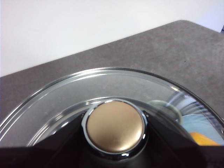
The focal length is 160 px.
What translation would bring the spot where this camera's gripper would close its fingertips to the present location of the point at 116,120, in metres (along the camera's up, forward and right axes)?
(0.007, -0.024, 0.000)

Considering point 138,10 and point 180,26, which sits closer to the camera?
point 138,10

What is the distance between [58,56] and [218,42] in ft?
2.301

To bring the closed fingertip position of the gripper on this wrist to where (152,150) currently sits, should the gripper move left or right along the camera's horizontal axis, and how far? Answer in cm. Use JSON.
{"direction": "right", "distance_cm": 2.4}

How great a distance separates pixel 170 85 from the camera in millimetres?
183

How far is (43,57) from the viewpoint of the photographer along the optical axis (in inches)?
23.08

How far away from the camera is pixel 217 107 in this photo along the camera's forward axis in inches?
17.40

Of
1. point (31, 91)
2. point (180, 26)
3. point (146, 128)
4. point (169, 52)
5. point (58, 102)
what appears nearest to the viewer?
point (146, 128)

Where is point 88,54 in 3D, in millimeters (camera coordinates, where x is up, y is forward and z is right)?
(121, 643, -105)

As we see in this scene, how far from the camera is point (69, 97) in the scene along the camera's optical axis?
184mm

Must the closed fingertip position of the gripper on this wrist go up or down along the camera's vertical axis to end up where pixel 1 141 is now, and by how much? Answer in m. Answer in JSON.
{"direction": "down", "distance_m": 0.023}

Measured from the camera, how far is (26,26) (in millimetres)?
493

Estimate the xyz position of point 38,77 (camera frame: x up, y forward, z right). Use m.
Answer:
(0.022, 0.535, -0.256)

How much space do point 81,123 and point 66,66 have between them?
502 millimetres

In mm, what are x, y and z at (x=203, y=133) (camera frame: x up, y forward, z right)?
(-49, 157, 87)

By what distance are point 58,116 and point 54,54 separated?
48.3cm

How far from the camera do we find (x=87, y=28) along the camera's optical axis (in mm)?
617

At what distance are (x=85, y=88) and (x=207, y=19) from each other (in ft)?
3.936

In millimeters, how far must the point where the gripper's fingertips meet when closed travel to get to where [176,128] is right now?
73

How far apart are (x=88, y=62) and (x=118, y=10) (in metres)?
0.247

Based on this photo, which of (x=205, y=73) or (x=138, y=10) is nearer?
(x=205, y=73)

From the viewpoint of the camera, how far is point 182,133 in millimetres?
158

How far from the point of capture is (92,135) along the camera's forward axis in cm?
9.2

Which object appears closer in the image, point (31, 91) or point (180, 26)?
point (31, 91)

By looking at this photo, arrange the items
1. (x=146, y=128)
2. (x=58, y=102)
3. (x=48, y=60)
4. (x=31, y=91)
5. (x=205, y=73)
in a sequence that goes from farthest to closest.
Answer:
(x=48, y=60)
(x=205, y=73)
(x=31, y=91)
(x=58, y=102)
(x=146, y=128)

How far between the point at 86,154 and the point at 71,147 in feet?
0.039

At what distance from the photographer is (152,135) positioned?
0.108 m
